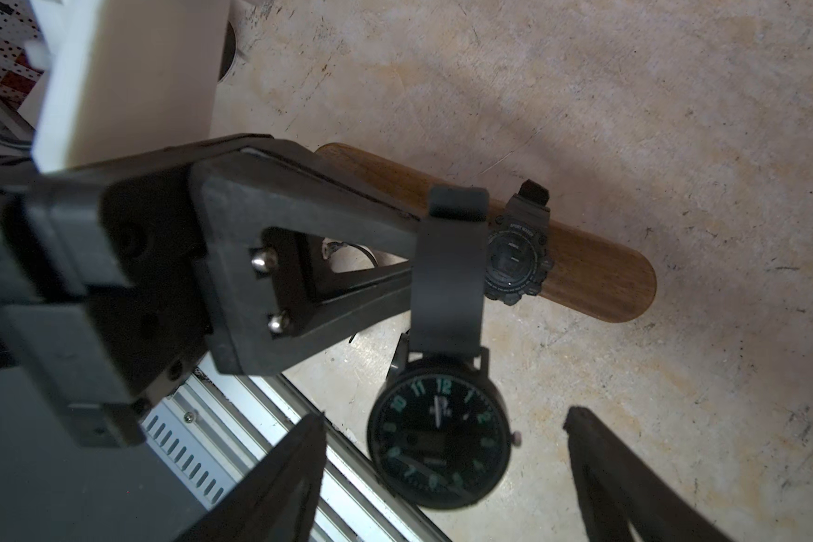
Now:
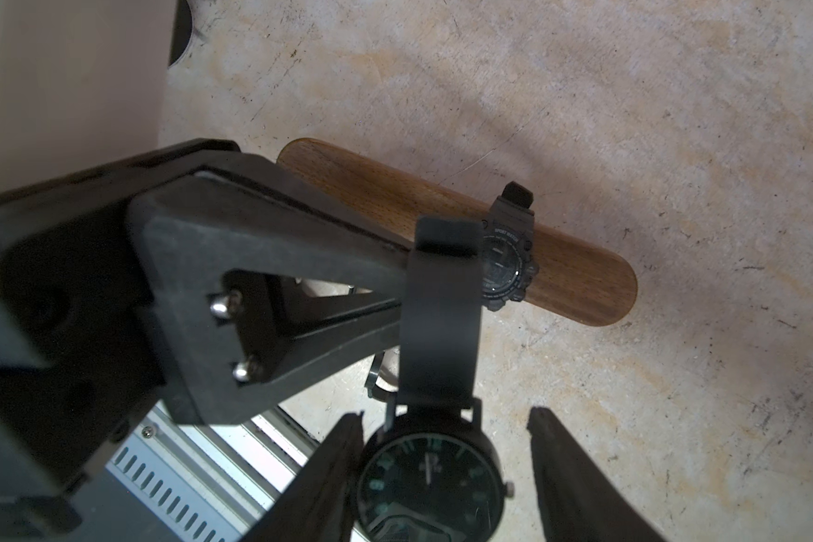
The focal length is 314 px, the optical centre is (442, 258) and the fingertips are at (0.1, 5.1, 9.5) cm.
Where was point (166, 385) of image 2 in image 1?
[212, 333]
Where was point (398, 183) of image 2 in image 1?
[419, 183]
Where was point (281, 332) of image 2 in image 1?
[310, 298]
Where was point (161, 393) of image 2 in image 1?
[208, 341]
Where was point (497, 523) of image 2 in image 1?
[503, 472]
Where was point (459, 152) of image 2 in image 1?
[478, 155]
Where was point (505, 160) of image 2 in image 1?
[523, 162]
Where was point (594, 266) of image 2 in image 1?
[611, 261]
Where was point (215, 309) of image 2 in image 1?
[255, 263]
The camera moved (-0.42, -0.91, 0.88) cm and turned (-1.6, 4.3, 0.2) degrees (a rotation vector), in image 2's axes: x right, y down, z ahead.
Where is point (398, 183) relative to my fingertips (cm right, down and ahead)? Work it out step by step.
In image 1: (419, 183)
Lens distortion: small
With the camera's turn undone = (419, 183) rotated by (1.6, -4.3, -0.2) degrees = (395, 173)
Disparity in y = 173 - 183 = -10 px
Pixels from centre = 173 - 258 = -85 px
Depth = (focal length * move down - pixels from centre * move ahead) / disparity = (314 * (-0.91) - (-85) * 0.88) / (-10) = (-285.74 - (-74.8)) / (-10) = -210.94 / (-10) = 21.1 cm
Right of the camera: about -3.0 cm
Down from the camera: about -4.7 cm
From the fingertips = (right, down, depth) - fingertips = (-3.0, -4.7, 21.1) - (0.1, 5.1, 9.5) = (-3.1, -9.8, 11.6) cm
Between the fingers? no
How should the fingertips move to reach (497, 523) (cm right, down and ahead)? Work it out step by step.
In image 1: (503, 472)
Lens distortion: small
With the camera's turn undone = (503, 472) rotated by (1.6, -4.3, -0.2) degrees = (479, 457)
Disparity in y = 457 - 523 = -66 px
Pixels from centre = 457 - 258 = 199 px
Depth = (focal length * move down - pixels from centre * move ahead) / disparity = (314 * (-0.91) - 199 * 0.88) / (-66) = (-285.74 - 175.12) / (-66) = -460.86 / (-66) = 7.0 cm
Right of the camera: about 1.2 cm
Down from the camera: about 5.5 cm
From the fingertips = (right, down, depth) - fingertips = (1.2, 5.5, 7.0) - (0.1, 5.1, 9.5) = (1.1, 0.4, -2.5) cm
Between the fingers? yes
